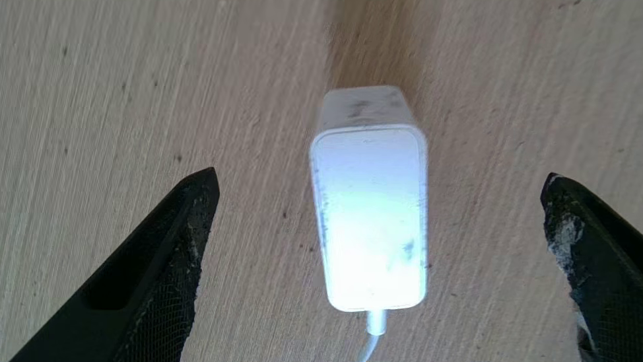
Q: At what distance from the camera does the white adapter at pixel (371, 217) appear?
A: approx. 9.7 cm
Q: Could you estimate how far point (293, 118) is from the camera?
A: approx. 16.2 cm
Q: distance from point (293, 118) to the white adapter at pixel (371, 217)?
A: approx. 7.5 cm
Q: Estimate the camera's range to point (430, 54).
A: approx. 15.4 cm
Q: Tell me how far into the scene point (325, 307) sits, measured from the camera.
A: approx. 16.9 cm
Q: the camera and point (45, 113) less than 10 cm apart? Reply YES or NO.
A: NO
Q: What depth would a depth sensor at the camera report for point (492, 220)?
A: approx. 15.9 cm
